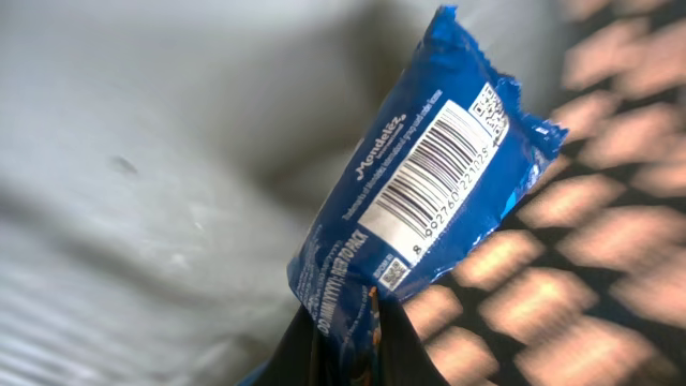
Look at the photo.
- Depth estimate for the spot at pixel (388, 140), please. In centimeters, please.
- Roughly 8 centimeters from the viewpoint.
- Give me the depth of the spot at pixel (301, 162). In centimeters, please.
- That's 16 centimeters.
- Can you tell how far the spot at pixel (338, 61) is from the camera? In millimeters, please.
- About 147 millimeters.
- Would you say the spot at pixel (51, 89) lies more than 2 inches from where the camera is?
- yes
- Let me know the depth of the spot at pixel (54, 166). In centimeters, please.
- Approximately 15 centimeters.
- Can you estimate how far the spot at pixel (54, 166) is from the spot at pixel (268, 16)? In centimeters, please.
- Around 11 centimeters, point to point.
